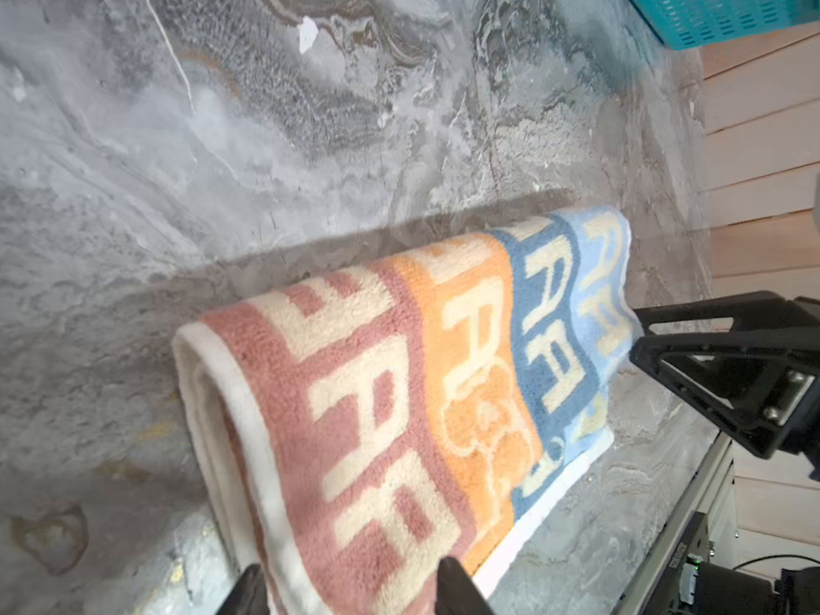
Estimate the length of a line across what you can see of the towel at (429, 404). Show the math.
Physical size: about 14.1 cm
Opposite edges: (388, 257), (484, 594)
Apparent size = sqrt((484 - 388)^2 + (594 - 257)^2) = 350 px
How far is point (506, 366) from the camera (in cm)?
18.3
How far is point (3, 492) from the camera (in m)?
0.088
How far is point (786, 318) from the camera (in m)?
0.237
